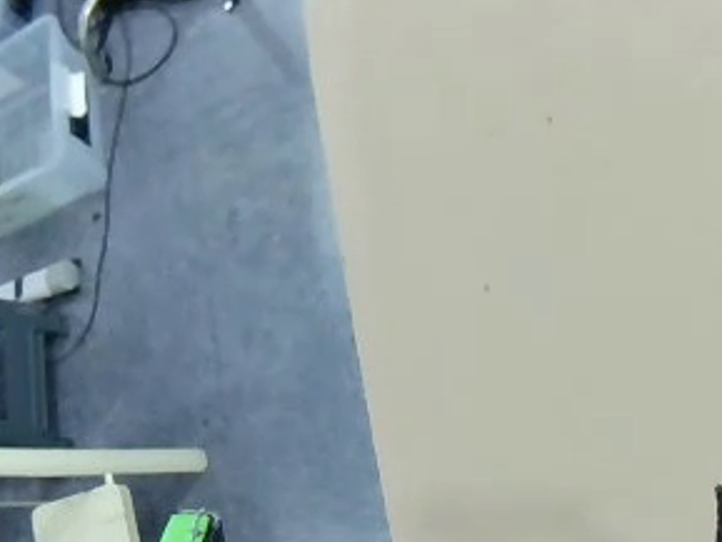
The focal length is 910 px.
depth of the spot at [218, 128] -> roughly 1.706 meters
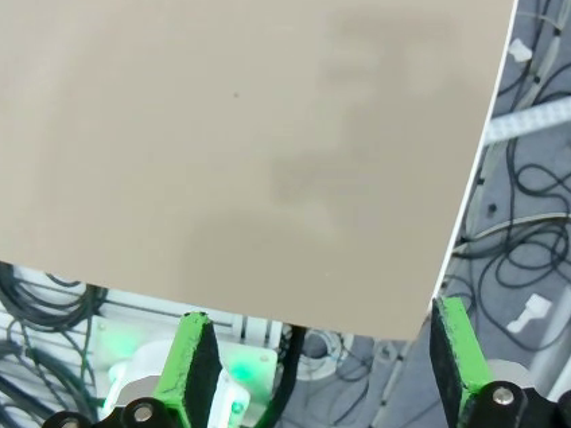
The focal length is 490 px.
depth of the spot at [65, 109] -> roughly 0.360 meters
